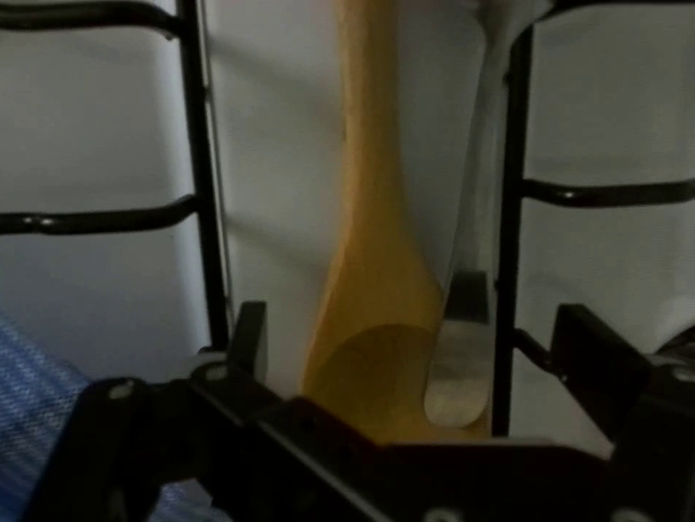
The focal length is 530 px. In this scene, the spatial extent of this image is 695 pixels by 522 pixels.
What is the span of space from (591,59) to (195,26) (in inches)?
5.80

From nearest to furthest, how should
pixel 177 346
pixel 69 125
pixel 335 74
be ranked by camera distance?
pixel 335 74, pixel 69 125, pixel 177 346

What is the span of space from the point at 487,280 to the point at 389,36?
3.80 inches

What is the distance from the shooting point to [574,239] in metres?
0.23

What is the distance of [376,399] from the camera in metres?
0.20

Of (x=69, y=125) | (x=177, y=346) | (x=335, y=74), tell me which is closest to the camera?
(x=335, y=74)

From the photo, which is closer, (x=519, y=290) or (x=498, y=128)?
(x=498, y=128)

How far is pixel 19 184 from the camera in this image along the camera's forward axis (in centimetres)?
19.9

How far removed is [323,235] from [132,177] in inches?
3.17

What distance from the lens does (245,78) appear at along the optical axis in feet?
0.57

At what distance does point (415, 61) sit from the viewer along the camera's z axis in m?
0.18

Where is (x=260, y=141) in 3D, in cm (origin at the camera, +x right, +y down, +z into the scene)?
(-2.9, -4.0, 17.8)

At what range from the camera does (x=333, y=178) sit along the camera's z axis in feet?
0.60

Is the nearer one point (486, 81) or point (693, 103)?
point (486, 81)

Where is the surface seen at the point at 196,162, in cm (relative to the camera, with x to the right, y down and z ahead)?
(-5.2, -3.4, 17.9)

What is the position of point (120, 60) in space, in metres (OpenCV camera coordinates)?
(-0.084, -0.074, 0.190)

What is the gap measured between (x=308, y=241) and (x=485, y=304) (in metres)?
0.07

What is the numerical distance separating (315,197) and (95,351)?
118mm

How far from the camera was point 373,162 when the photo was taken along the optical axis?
0.17 metres

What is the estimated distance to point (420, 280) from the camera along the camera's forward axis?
0.19 metres

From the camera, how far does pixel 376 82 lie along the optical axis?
6.69 inches

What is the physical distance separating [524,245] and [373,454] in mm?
163

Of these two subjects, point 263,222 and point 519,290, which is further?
point 519,290
